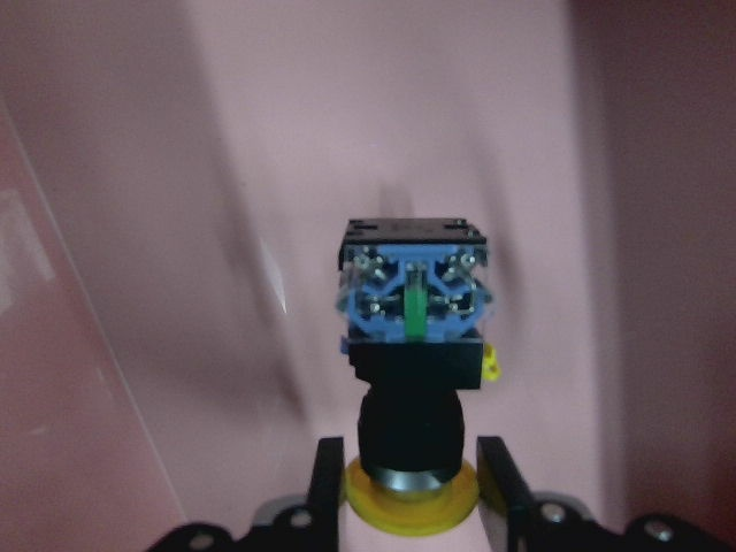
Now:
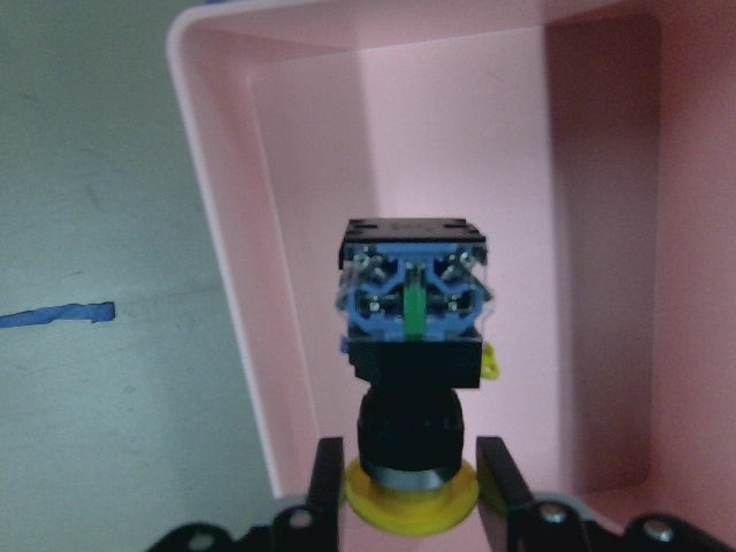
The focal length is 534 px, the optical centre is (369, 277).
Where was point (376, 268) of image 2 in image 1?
moved
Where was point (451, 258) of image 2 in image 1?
moved
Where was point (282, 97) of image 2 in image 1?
out of view
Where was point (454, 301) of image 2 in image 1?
moved
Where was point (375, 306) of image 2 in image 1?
moved
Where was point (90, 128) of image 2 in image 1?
out of view
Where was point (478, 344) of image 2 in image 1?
on the gripper
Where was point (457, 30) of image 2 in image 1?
out of view
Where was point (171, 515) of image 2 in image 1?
out of view
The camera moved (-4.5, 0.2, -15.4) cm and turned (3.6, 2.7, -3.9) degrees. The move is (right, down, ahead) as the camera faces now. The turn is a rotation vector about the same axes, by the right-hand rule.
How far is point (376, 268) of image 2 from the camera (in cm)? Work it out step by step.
In image 1: it moved, so can't triangulate
Depth by eye ≈ 12.5 cm
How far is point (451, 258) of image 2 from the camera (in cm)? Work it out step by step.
In image 1: it moved, so can't triangulate
Depth by eye ≈ 12.6 cm
